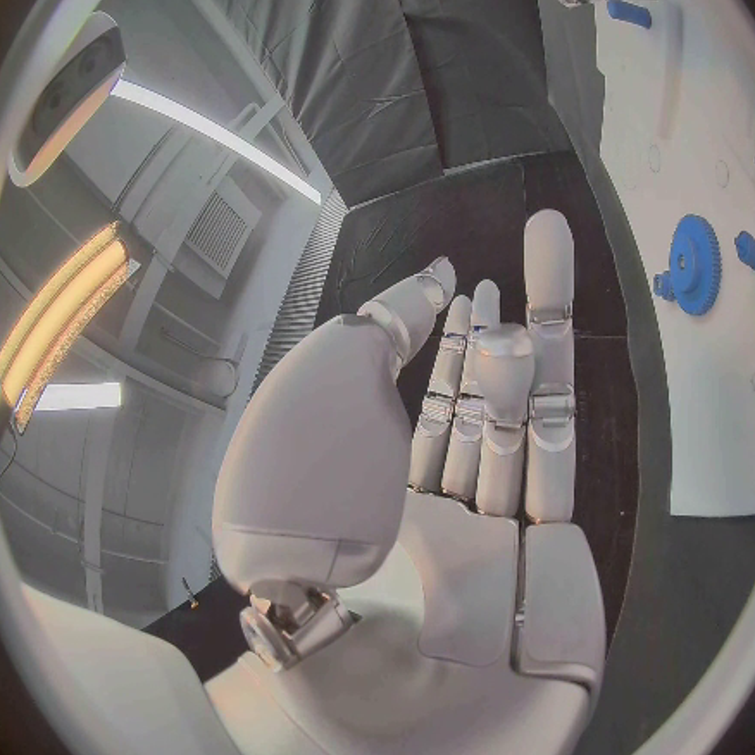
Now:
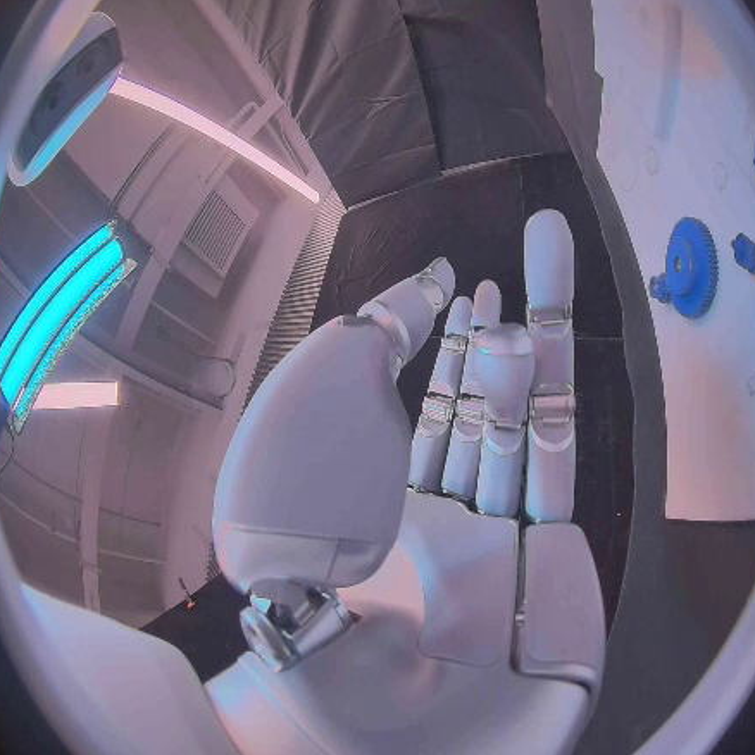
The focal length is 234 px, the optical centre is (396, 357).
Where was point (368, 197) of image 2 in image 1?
[369, 197]
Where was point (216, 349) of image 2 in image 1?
[219, 349]
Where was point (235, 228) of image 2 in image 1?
[237, 229]
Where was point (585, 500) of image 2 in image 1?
[588, 498]
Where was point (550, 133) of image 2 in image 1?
[552, 131]
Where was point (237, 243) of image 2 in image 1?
[239, 244]
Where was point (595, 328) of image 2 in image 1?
[598, 326]
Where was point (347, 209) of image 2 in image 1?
[349, 209]
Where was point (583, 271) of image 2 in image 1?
[585, 269]
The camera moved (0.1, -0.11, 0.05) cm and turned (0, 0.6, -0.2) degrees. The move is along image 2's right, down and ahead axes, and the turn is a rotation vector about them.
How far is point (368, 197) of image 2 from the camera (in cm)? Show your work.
Same point in image 1: (369, 197)
Lens distortion: too large to triangulate
Estimated depth ~ 126.0 cm
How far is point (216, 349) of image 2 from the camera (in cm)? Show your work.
Same point in image 1: (219, 349)
Lens distortion: too large to triangulate
Estimated depth ~ 137.4 cm
